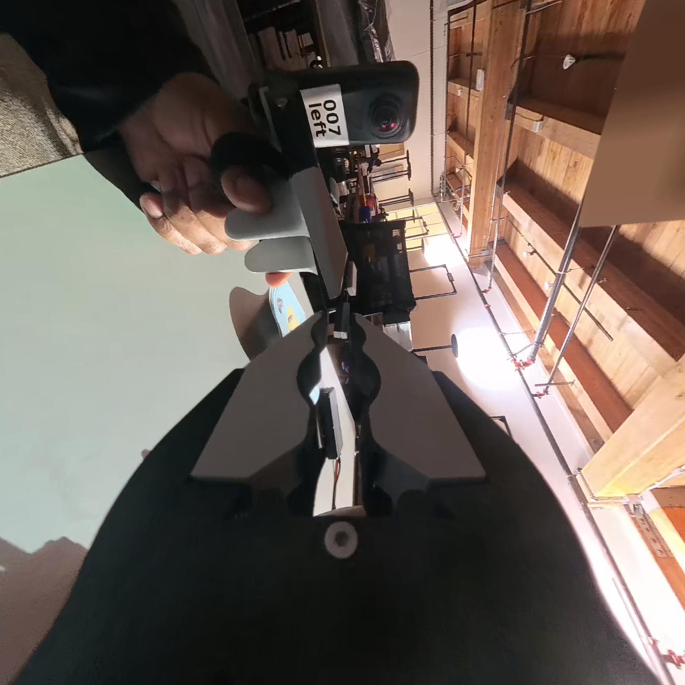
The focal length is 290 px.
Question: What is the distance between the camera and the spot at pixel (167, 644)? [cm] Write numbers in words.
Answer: four centimetres

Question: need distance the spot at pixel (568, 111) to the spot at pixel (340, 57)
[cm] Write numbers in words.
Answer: three hundred ninety-eight centimetres

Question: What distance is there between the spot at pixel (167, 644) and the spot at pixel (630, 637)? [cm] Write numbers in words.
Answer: four hundred forty-one centimetres

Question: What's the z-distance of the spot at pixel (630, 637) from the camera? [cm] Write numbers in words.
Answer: two hundred fifty-four centimetres

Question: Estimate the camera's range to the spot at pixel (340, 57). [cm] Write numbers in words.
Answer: one hundred nineteen centimetres

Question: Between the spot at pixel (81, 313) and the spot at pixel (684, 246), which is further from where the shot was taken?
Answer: the spot at pixel (684, 246)

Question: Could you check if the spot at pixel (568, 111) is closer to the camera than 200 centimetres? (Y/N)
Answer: N

